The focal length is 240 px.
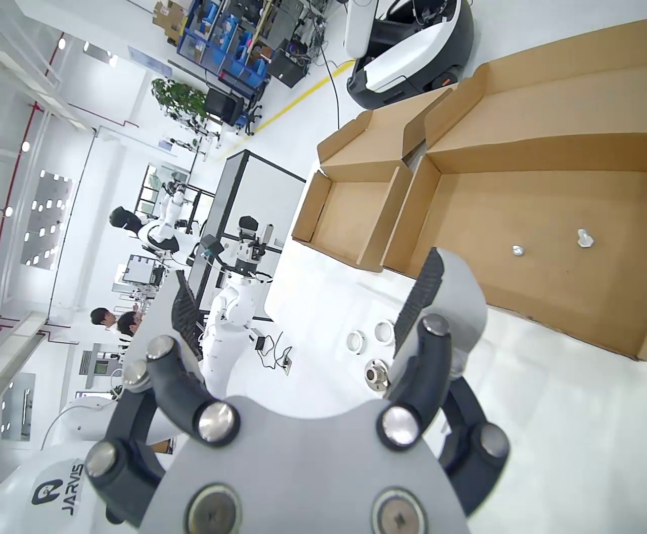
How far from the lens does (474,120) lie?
0.400 meters

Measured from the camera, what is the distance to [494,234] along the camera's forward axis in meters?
0.351

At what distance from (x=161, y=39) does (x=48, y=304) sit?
561.9cm

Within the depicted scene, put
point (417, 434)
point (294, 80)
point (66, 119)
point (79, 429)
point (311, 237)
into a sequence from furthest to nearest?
point (66, 119), point (294, 80), point (311, 237), point (79, 429), point (417, 434)

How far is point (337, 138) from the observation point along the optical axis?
2.334ft

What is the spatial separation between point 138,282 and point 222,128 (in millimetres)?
3830

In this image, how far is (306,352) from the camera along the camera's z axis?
2.116ft

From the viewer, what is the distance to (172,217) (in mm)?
1866

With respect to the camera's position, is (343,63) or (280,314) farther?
(343,63)

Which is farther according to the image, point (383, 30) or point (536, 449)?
point (383, 30)

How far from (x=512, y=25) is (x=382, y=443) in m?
1.903

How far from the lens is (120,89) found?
185.66 inches

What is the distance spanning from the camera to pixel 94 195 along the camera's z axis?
5003mm

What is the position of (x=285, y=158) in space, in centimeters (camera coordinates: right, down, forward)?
(-31.5, -121.8, 289.5)

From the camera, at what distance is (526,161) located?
0.315 m

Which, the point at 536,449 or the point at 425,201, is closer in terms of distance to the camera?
the point at 536,449

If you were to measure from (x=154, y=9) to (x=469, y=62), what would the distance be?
4.646m

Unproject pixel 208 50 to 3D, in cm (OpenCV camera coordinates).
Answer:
(-176.0, -362.1, 397.9)

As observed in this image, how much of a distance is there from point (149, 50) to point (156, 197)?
283.1 centimetres

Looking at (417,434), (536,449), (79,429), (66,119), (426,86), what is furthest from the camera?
(66,119)

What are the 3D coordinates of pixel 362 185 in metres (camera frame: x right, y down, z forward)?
(0.133, -0.194, 0.628)

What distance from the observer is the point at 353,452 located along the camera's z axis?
0.175 feet

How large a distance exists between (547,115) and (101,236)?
6.874 m
